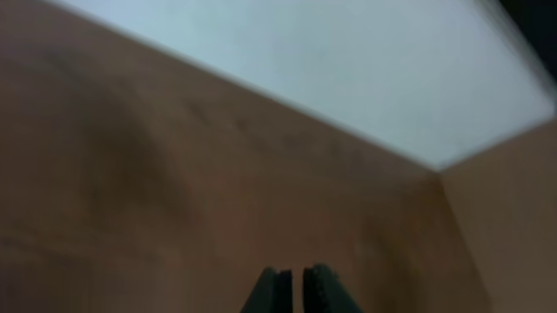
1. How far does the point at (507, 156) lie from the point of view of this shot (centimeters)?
I'd say 77.5 cm.
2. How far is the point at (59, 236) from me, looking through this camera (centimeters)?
Close to 28.6 cm.
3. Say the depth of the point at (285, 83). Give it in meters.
Estimated at 0.617 m.
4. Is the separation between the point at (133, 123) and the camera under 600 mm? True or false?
True
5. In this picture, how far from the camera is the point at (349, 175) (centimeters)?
It's about 66.4 cm away.
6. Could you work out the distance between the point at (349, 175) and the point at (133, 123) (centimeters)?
46.5 cm
